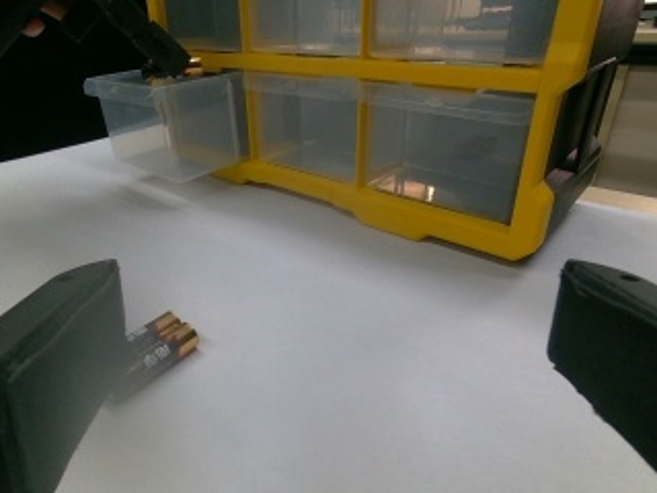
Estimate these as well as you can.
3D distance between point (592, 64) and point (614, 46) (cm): 5.1
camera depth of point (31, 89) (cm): 76.5
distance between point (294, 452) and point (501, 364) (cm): 10.9
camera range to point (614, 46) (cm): 28.8
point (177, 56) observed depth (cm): 34.2
